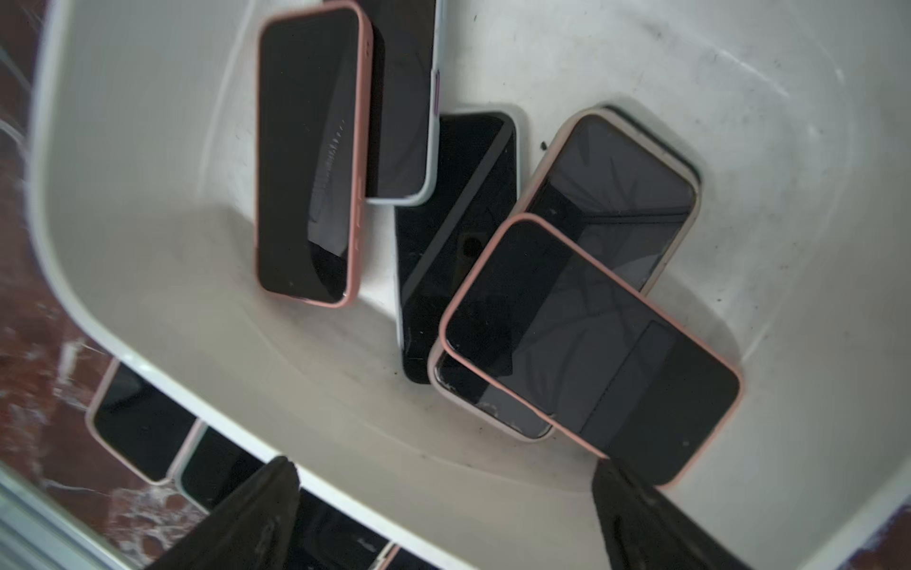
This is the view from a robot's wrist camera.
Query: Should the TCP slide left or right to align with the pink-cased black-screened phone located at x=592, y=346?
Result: right
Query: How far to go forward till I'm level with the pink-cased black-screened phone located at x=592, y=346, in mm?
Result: 66 mm
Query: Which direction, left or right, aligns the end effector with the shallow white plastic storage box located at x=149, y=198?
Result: left
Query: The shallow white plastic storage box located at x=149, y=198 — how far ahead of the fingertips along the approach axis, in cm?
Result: 11.2 cm
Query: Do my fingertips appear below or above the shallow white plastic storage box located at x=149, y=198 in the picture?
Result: below
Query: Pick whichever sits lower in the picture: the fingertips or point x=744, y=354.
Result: the fingertips
